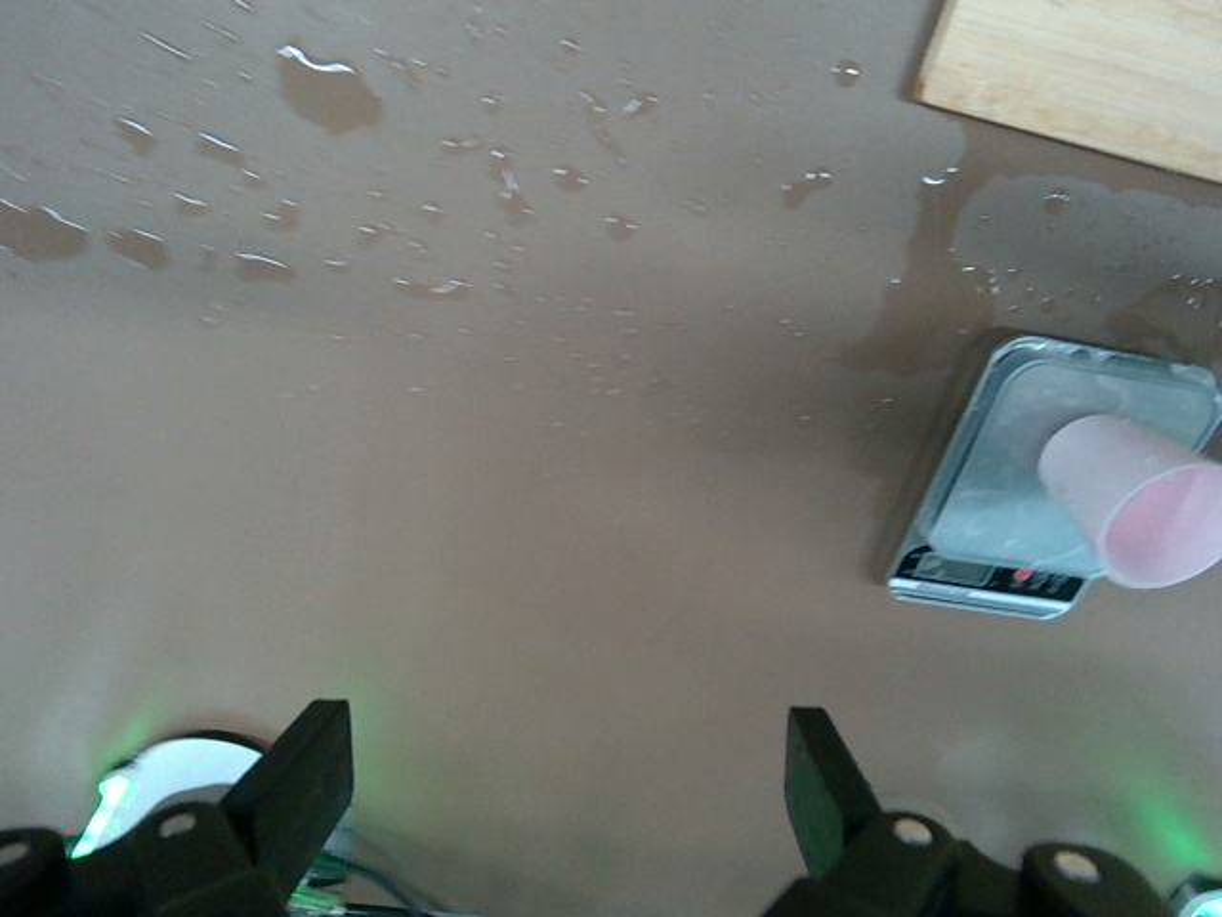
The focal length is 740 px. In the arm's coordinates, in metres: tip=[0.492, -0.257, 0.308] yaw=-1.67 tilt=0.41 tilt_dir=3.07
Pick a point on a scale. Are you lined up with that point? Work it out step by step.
Scale: at (990, 545)
Where the gripper would land: (590, 317)
Offset right in the picture ≈ 0.261 m
Offset up in the picture ≈ -0.149 m
Picture right, in the arm's axes = (cos(yaw), sin(yaw)) = (cos(-1.67), sin(-1.67)) = (-0.099, -0.995)
Picture up, in the arm's axes = (-sin(yaw), cos(yaw)) = (0.995, -0.099)
Move = offset right × picture right + offset up × picture up = 0.261 × (-0.099, -0.995) + (-0.149) × (0.995, -0.099) = (-0.174, -0.245) m
Goal = tip + move = (0.492, -0.257) + (-0.174, -0.245) = (0.318, -0.502) m
Distance to move = √((-0.174)² + (-0.245)²) = 0.301 m
Lined up (within 0.02 m)? 0.301 ≥ 0.02, so no
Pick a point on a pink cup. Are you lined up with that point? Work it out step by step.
Pink cup: at (1173, 505)
Where the gripper would land: (590, 317)
Offset right in the picture ≈ 0.327 m
Offset up in the picture ≈ -0.088 m
Picture right, in the arm's axes = (cos(yaw), sin(yaw)) = (cos(-1.67), sin(-1.67)) = (-0.099, -0.995)
Picture up, in the arm's axes = (-sin(yaw), cos(yaw)) = (0.995, -0.099)
Move = offset right × picture right + offset up × picture up = 0.327 × (-0.099, -0.995) + (-0.088) × (0.995, -0.099) = (-0.120, -0.317) m
Goal = tip + move = (0.492, -0.257) + (-0.120, -0.317) = (0.372, -0.574) m
Distance to move = √((-0.120)² + (-0.317)²) = 0.339 m
Lined up (within 0.02 m)? 0.339 ≥ 0.02, so no
